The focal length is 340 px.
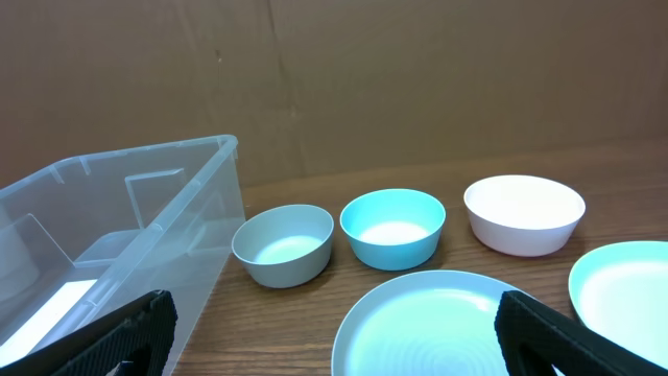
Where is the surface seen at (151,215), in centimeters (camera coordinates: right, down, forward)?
(-25.6, 4.2, 48.3)

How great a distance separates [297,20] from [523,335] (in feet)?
1.765

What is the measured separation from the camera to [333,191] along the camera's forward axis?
0.567 meters

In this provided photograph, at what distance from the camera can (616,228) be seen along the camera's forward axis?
0.376 metres

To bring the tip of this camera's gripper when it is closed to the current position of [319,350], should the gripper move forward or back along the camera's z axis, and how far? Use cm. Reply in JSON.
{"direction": "forward", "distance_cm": 20.2}

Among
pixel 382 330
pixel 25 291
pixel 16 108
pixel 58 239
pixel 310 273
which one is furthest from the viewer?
pixel 16 108

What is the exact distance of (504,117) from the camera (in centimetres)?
57.1

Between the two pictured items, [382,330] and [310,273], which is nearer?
[382,330]

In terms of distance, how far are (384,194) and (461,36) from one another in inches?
11.37

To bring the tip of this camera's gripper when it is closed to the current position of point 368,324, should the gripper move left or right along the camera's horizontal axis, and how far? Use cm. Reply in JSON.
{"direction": "right", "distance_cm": 3.4}

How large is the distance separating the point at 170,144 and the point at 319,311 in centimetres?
29.0

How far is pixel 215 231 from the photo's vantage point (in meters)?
0.383

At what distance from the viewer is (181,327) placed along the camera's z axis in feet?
1.023

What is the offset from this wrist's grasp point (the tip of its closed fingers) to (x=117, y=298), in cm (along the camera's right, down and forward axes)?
(-13.9, 3.8, 12.4)

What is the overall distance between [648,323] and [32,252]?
2.114 feet

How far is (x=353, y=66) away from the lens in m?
0.548

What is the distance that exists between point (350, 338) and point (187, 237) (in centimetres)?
17.5

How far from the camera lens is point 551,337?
0.072 meters

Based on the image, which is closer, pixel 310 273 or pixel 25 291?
pixel 310 273

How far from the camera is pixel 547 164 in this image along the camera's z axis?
535mm

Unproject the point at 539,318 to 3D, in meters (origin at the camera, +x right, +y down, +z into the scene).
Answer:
(0.047, 0.030, 0.076)

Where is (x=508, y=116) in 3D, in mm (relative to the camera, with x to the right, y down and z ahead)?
(301, -119, 570)

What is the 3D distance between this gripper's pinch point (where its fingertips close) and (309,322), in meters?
0.251

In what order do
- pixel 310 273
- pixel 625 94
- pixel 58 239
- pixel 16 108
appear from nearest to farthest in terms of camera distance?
pixel 310 273
pixel 58 239
pixel 625 94
pixel 16 108

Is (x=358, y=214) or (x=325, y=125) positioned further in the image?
(x=325, y=125)

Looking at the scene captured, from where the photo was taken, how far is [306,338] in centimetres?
30.9

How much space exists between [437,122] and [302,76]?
243mm
